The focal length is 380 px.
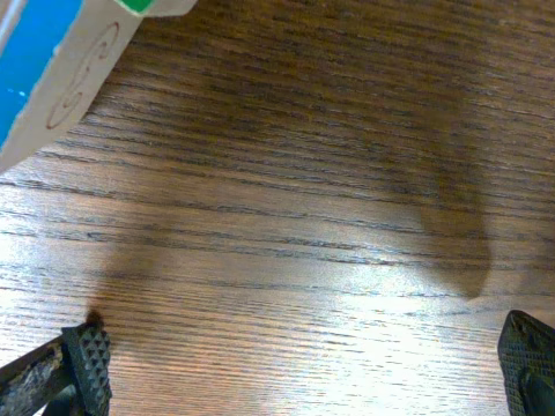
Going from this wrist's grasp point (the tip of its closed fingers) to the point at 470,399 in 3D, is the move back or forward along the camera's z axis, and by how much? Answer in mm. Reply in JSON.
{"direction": "forward", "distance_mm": 27}

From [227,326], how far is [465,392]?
0.084 meters

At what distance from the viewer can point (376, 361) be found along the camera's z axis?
11.1cm

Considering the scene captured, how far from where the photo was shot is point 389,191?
8.5 cm

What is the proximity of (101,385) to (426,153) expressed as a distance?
0.092m

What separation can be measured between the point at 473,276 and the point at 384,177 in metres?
0.041

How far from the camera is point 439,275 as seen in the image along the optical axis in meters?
0.097

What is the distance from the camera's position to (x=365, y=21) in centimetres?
6.9

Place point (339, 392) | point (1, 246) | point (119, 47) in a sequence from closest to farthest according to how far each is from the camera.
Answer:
point (119, 47) < point (1, 246) < point (339, 392)

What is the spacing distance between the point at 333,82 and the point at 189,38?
2.8 cm

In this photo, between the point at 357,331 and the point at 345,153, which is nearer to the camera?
the point at 345,153

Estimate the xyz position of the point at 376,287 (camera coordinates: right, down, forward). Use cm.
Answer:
(2.6, 2.1, 9.8)

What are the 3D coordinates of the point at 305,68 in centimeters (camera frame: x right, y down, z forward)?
(0.5, -2.7, 7.2)

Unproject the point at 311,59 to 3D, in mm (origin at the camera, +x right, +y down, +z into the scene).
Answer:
(7, -28, 71)

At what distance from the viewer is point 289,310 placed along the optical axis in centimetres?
9.9

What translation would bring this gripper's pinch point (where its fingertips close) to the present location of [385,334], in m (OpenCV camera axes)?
(0.028, 0.002, 0.011)

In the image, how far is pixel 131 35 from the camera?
6.6 centimetres

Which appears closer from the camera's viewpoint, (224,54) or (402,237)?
(224,54)

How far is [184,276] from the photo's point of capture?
0.092 m

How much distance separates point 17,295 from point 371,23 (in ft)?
0.328

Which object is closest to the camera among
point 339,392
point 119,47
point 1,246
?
point 119,47

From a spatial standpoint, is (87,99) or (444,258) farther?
(444,258)

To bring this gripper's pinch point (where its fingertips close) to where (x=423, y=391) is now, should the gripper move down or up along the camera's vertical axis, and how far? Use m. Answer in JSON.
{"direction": "down", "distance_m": 0.025}

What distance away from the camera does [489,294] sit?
0.333 feet

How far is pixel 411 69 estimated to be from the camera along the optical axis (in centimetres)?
7.3

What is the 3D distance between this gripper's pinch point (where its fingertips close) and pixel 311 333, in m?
0.011
